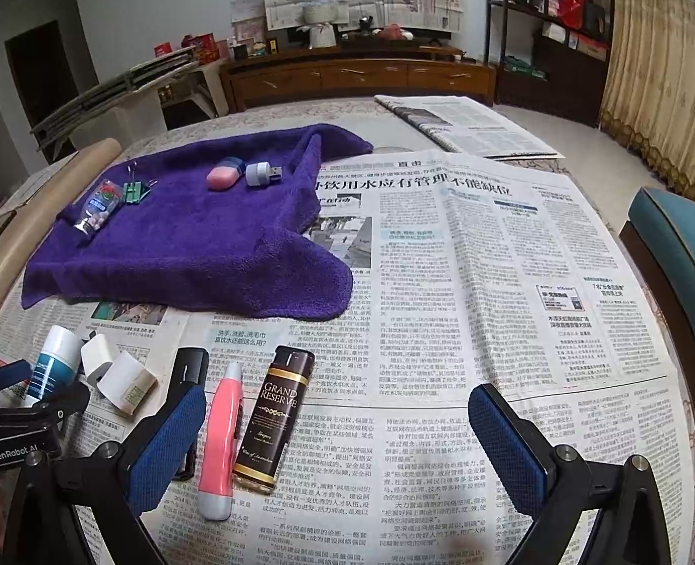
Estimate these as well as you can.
I want the one farther from the camera, the point at [439, 210] or the point at [223, 535]. -> The point at [439, 210]
Ranking the point at [194, 386] and the point at [260, 331] by distance from the camera, which comes out farther? -> The point at [260, 331]
Out of the point at [352, 466] and the point at [254, 268], which is closer in? -> The point at [352, 466]
Judging from the image, how far is the point at [439, 210] from the point at [194, 386]? -> 225 mm
Give the depth of the point at [291, 55] relative to the camera. -> 1569 mm
How much is the distance from the point at [254, 268] to the point at [260, 331]? -> 40 mm
Please give distance of the point at [352, 466] from the point at [291, 55]. -> 2139 mm
